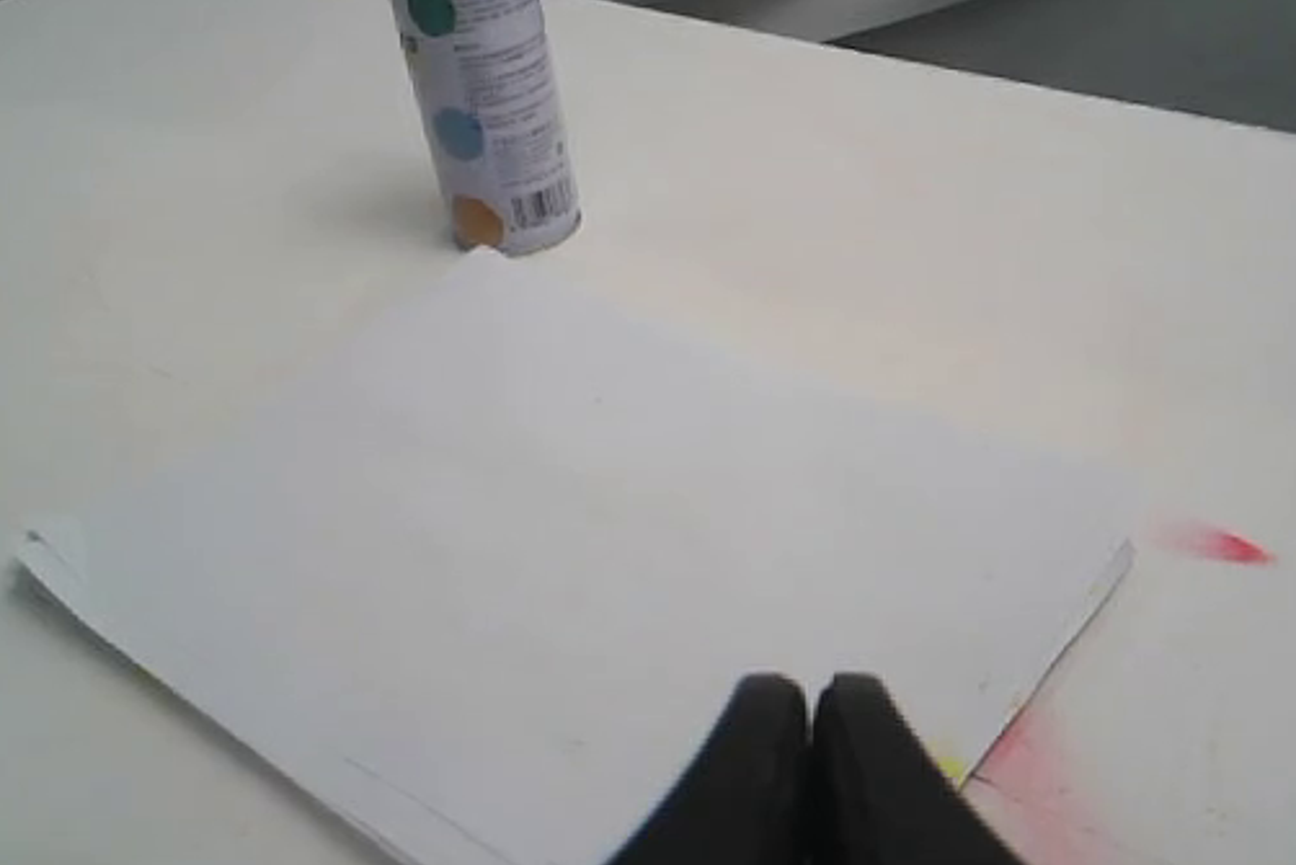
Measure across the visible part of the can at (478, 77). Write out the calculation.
True size ≈ 5.8 cm
Edges: (414, 91), (551, 63)
Apparent size = √((551 - 414)² + (91 - 63)²) = 140 px
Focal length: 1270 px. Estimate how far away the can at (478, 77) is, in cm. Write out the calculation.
Depth = focal length × true size / apparent size = 1270 × 5.8 / 140 = 52.6 cm
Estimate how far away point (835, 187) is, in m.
0.607
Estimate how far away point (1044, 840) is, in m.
0.327
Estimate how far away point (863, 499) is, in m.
0.426
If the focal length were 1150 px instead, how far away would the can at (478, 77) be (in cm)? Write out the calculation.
Depth = focal length × true size / apparent size = 1150 × 5.8 / 140 = 47.6 cm
